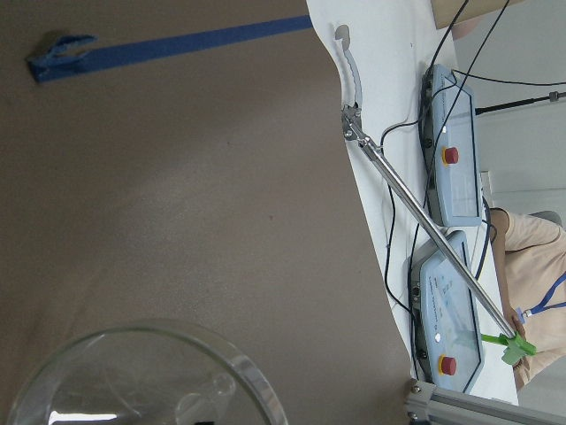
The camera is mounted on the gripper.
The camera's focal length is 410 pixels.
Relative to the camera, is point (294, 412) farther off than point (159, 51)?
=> yes
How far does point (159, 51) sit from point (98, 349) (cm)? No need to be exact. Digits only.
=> 16
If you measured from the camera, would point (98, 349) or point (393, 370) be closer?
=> point (98, 349)
